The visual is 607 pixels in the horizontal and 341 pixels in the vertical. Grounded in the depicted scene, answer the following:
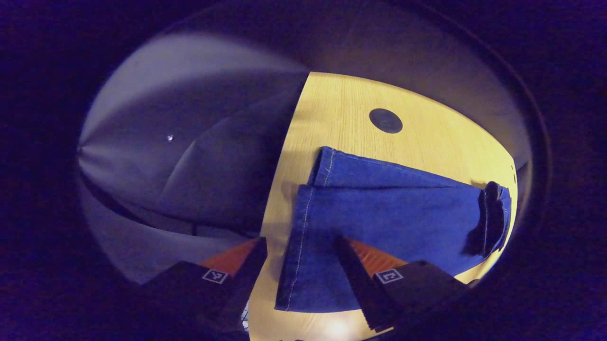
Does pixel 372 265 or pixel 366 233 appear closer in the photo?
pixel 372 265

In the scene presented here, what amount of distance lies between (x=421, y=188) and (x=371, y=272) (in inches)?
5.30

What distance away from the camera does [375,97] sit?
0.650 ft

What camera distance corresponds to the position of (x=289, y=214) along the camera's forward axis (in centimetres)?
15.2

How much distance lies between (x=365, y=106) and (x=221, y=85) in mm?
230

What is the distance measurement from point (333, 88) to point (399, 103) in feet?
0.382

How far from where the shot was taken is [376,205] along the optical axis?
5.64 inches

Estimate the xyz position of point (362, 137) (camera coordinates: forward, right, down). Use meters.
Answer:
(0.173, 0.074, -0.050)

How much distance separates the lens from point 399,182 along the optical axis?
0.501ft

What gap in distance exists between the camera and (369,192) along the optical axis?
14.9cm

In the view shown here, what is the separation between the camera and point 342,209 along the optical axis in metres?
0.145

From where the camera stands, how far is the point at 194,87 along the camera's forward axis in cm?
15.5

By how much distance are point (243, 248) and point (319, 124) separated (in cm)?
17.9

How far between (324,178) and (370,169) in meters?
0.055

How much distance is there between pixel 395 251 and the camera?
0.118 m

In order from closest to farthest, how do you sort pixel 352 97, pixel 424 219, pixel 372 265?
pixel 372 265 → pixel 424 219 → pixel 352 97

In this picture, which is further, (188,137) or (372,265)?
(188,137)

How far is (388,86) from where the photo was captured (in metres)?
0.213

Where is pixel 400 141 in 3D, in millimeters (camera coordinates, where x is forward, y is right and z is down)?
(167, 130, -47)

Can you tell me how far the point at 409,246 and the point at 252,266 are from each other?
160 millimetres

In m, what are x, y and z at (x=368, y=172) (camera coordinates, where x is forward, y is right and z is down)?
(0.160, 0.074, -0.001)

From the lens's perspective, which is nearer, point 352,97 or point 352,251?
point 352,251

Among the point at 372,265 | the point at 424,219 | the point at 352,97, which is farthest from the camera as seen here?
the point at 352,97
